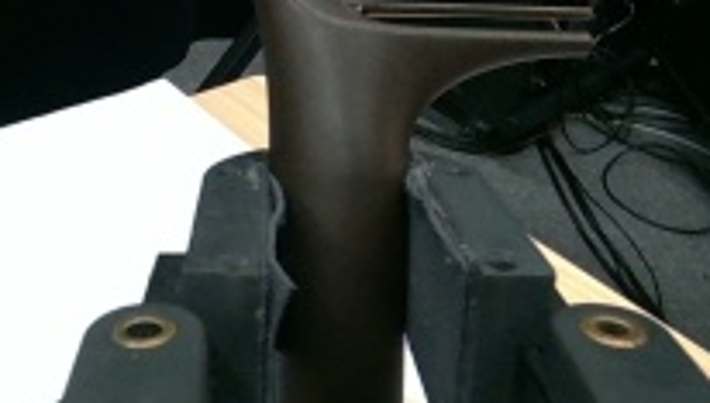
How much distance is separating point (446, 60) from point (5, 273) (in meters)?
0.30

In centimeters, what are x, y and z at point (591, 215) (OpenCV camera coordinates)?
(47.0, 2.6, 157.3)

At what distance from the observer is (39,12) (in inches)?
18.90

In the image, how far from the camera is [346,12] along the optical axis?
0.09 m

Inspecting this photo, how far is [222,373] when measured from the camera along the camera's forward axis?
7.4cm

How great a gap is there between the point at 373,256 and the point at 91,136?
36.7 cm

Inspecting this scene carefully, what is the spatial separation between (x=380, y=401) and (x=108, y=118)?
38.1 centimetres

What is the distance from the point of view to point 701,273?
148.3cm

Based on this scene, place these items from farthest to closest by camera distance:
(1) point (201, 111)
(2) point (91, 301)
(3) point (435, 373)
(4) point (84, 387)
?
(1) point (201, 111) → (2) point (91, 301) → (3) point (435, 373) → (4) point (84, 387)

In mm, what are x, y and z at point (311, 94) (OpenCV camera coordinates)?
(-6, -13, 93)

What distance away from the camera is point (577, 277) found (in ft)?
1.37

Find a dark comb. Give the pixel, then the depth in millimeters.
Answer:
(356, 105), 93 millimeters

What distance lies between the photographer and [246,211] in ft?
0.28

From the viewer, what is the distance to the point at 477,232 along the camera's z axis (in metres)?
0.08

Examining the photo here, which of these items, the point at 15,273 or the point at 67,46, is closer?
the point at 15,273

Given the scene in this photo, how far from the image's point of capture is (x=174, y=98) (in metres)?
0.47

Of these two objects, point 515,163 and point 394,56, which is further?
point 515,163
